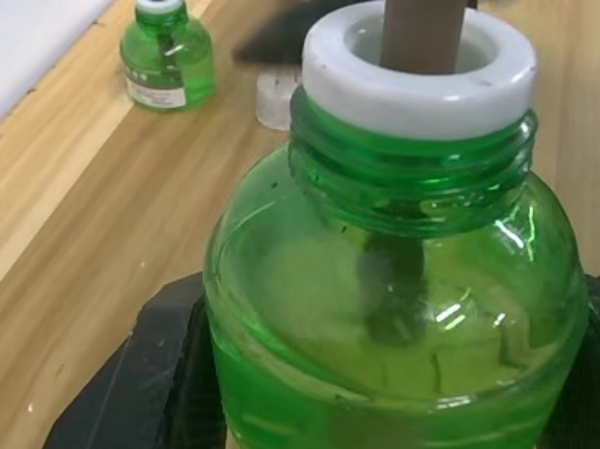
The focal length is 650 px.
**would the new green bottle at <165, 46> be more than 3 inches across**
No.

